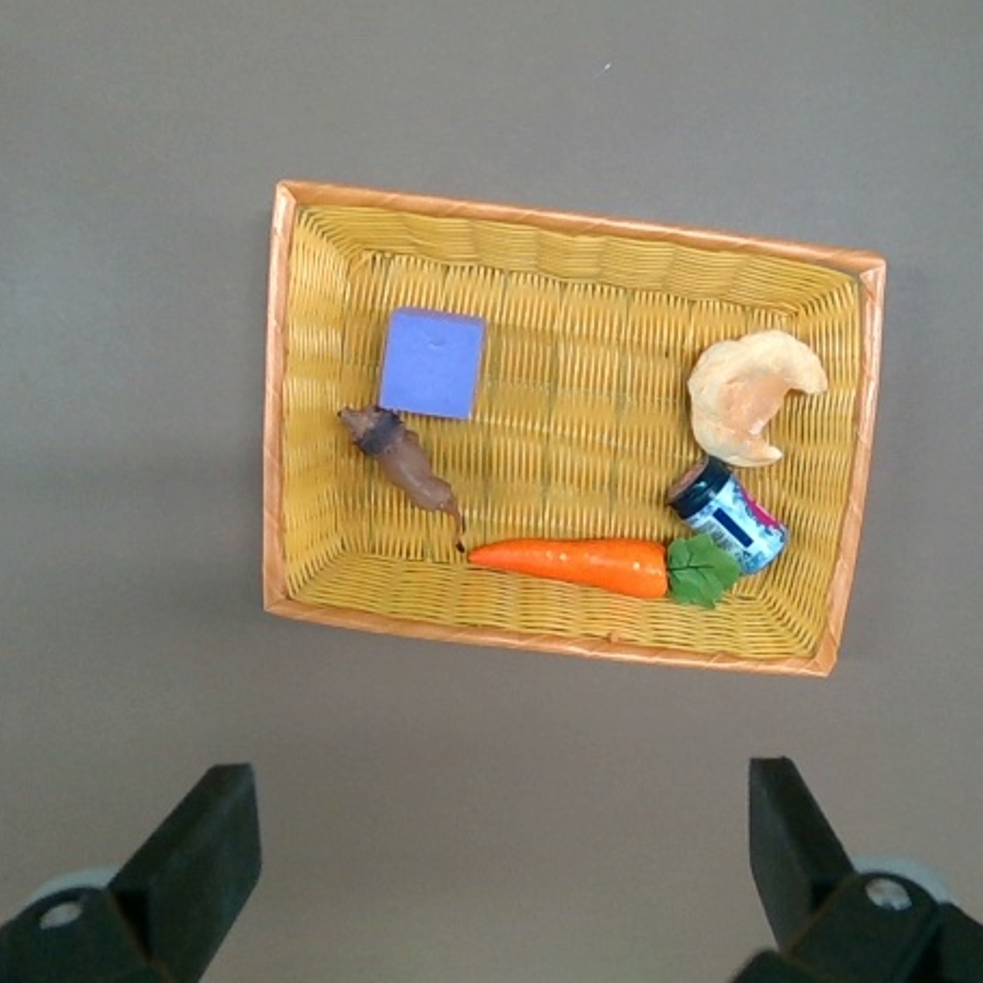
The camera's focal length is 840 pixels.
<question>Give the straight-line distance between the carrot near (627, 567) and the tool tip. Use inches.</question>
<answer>Roughly 16.8 in.</answer>
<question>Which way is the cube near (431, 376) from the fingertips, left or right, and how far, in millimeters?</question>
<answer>For the cube near (431, 376): 69 mm left.</answer>
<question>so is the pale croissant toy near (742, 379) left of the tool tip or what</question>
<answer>no</answer>
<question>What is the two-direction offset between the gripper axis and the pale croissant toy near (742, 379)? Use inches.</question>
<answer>You'd move 5.2 in right and 2.9 in up.</answer>
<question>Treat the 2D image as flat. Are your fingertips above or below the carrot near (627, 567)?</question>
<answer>In the 2D image, the fingertips are below the carrot near (627, 567).</answer>
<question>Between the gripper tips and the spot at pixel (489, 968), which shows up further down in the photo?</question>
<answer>The spot at pixel (489, 968) is further down in the photo.</answer>
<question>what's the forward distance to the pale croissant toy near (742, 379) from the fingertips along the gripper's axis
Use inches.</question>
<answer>Roughly 15.6 in.</answer>
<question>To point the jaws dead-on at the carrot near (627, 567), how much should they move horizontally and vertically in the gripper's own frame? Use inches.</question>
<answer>Go 2.4 in right and 2.3 in down.</answer>
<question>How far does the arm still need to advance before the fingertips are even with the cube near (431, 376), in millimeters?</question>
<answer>379 mm.</answer>
